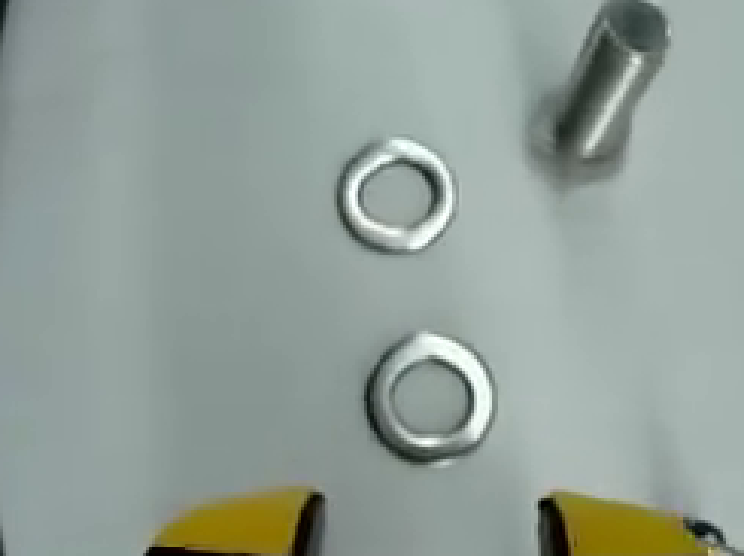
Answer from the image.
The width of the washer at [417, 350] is 0.03 m.
